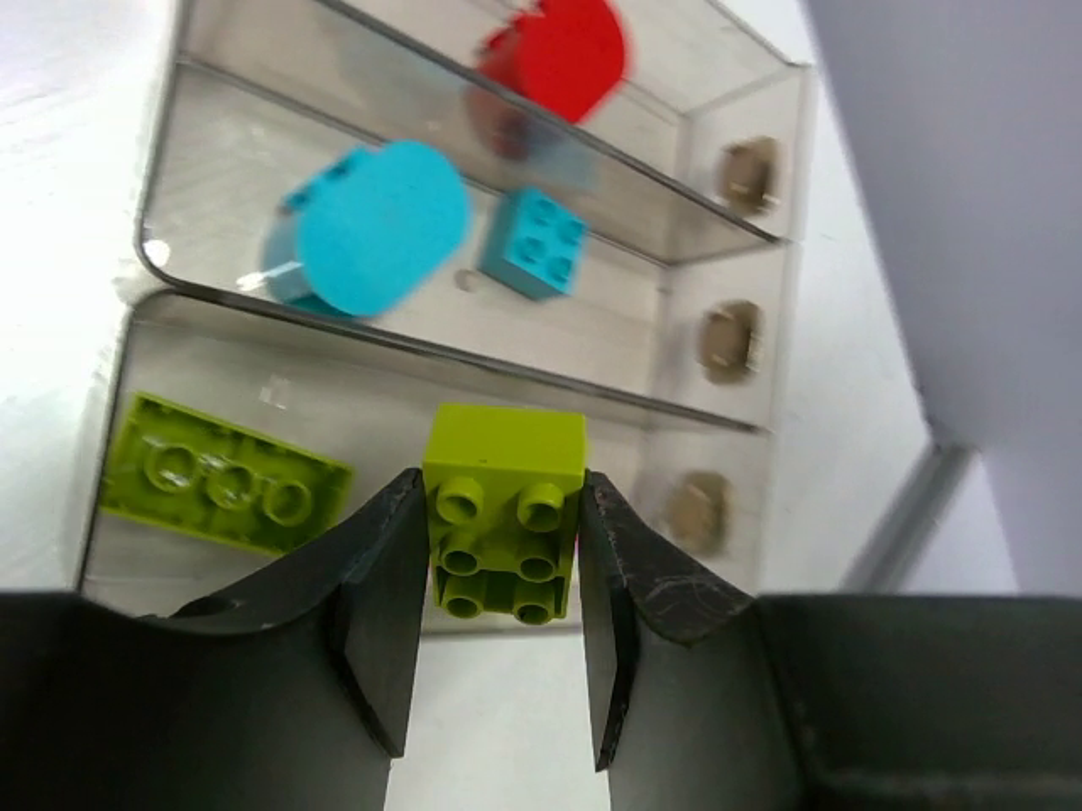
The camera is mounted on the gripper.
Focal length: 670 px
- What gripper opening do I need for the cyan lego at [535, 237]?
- Roughly 35 mm.
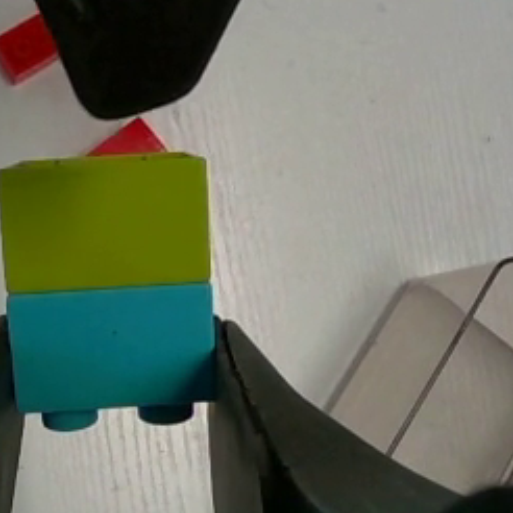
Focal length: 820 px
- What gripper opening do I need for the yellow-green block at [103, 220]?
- Roughly 20 mm.
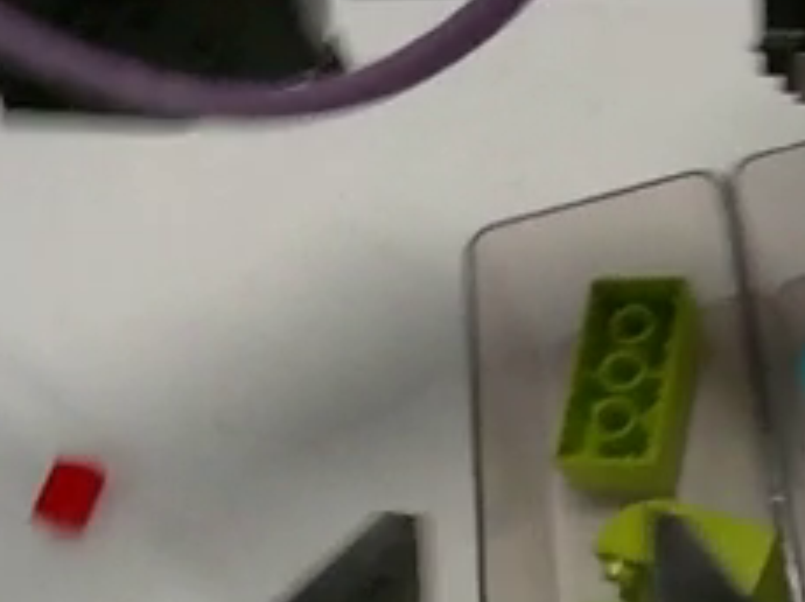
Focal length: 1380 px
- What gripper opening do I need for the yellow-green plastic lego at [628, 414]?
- Roughly 37 mm.
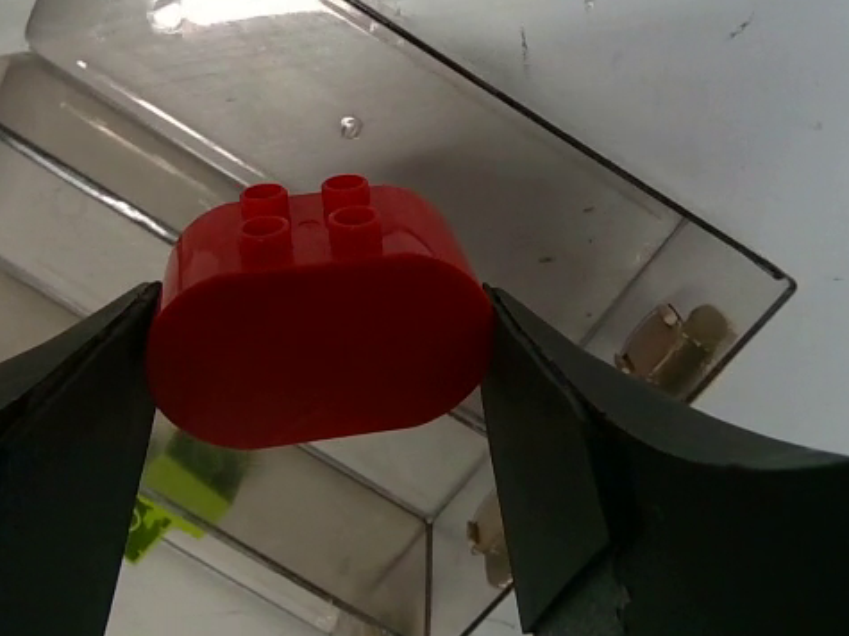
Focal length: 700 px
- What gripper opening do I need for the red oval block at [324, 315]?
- Roughly 57 mm.
